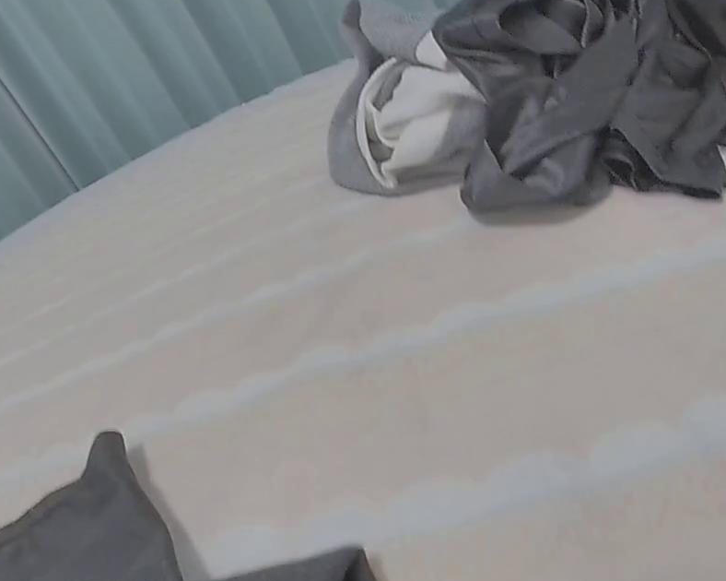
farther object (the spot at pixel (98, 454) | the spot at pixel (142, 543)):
the spot at pixel (98, 454)
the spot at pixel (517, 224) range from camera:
246mm
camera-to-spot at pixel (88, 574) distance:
114mm
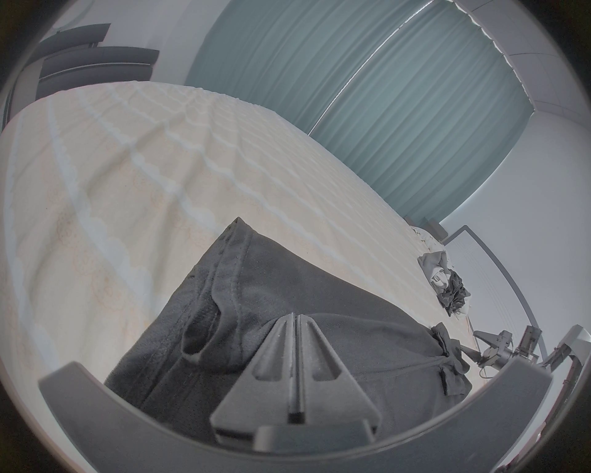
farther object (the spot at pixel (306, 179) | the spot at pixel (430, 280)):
the spot at pixel (430, 280)
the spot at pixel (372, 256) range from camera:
291mm
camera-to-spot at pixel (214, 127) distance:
255mm
